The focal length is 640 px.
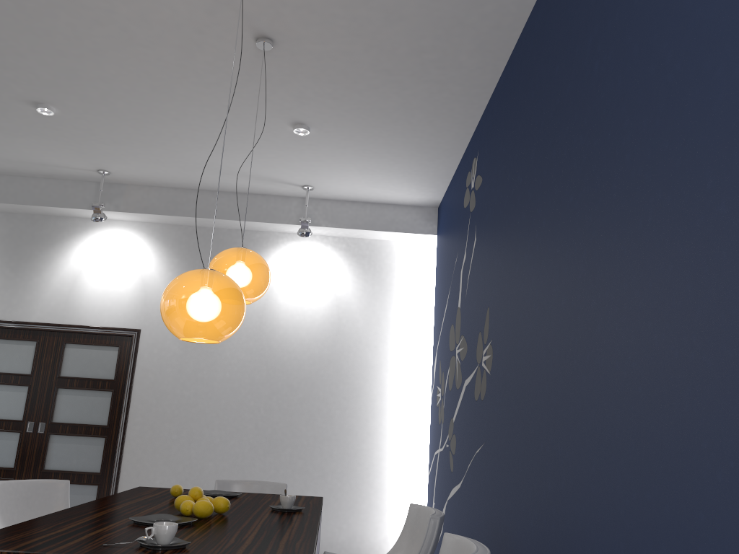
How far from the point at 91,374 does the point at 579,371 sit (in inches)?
213

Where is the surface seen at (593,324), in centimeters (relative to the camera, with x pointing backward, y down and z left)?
(-235, 18, -82)

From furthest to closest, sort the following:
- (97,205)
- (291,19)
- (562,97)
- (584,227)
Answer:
1. (97,205)
2. (291,19)
3. (562,97)
4. (584,227)

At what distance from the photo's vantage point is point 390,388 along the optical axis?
6.54m

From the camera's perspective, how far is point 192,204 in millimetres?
6561

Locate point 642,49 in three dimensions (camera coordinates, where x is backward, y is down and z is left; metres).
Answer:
(-2.11, -0.75, -0.90)

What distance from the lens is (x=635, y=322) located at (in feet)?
6.62

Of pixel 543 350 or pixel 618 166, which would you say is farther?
pixel 543 350

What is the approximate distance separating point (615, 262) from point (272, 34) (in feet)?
8.66

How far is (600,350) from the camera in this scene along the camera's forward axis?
7.45 feet

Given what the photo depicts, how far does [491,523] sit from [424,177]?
3262 mm

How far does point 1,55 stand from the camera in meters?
4.31

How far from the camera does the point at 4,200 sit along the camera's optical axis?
6.46 meters

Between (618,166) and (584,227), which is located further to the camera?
(584,227)

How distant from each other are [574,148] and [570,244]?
403mm

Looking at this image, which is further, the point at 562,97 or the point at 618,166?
the point at 562,97

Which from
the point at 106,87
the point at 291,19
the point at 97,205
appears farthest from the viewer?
the point at 97,205

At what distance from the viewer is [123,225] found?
22.2 feet

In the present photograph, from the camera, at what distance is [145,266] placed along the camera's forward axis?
6691 mm

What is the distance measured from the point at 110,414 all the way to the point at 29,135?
274 cm

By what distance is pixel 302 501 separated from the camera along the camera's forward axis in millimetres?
3644

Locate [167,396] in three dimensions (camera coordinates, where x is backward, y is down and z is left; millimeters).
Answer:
(-6400, 1194, 2017)

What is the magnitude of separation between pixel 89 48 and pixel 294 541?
341 cm
